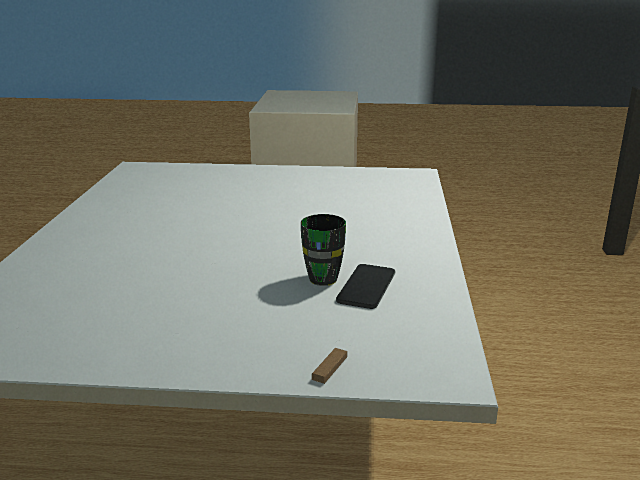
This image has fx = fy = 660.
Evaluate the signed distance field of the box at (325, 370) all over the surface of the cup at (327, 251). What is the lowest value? Approximately 204 mm.
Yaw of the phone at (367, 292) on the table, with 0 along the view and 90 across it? Approximately 19 degrees.
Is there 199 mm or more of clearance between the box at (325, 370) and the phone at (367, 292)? No.
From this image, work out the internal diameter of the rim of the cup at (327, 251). Approximately 75 mm.
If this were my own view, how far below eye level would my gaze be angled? Approximately 24 degrees.
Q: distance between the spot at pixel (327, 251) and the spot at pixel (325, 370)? Approximately 263 mm.
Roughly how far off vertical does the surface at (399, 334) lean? Approximately 90 degrees.
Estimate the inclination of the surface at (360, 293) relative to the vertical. Approximately 90 degrees.
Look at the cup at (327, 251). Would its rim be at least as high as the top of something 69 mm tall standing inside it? Yes.
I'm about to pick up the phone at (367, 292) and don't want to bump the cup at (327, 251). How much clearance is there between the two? Approximately 18 mm.
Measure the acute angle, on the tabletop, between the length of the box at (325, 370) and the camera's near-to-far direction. Approximately 27 degrees.
